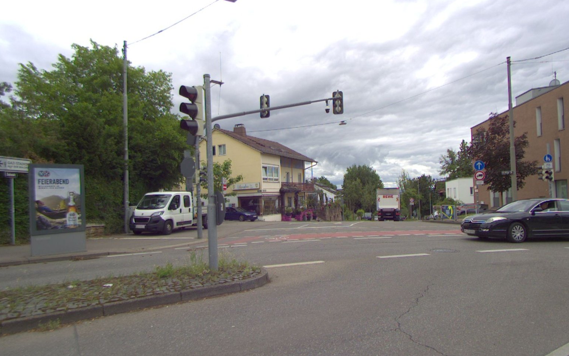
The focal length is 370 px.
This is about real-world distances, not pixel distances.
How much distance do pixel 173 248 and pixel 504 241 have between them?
34.3 feet

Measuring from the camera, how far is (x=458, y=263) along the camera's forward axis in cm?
779

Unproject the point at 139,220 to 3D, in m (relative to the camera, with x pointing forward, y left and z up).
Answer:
(17.78, 7.10, -1.99)

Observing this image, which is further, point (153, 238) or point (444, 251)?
point (153, 238)

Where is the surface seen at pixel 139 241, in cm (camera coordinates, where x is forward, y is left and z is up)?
(1371, 550, -232)

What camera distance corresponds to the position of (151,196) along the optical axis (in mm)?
20201

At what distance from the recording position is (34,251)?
33.2 ft

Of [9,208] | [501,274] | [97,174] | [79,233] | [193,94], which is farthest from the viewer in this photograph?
[97,174]

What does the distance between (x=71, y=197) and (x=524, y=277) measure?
11.6m

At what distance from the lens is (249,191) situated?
39.4 m

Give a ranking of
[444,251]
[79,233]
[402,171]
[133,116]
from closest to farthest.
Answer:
[444,251] < [79,233] < [133,116] < [402,171]

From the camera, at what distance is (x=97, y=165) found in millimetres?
17856

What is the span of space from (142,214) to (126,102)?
25.4ft

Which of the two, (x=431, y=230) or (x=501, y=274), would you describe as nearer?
(x=501, y=274)

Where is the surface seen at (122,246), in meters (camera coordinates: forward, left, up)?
(12.07, 5.42, -2.19)

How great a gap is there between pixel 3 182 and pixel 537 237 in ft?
64.4

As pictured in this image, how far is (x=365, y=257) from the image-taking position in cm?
868

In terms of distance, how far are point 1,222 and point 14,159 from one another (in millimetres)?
2289

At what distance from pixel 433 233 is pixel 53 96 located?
901 inches

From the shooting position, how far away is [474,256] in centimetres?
876

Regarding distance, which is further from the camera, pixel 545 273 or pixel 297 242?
pixel 297 242

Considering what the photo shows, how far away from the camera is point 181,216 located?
1963 cm

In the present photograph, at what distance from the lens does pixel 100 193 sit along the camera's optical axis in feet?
59.2
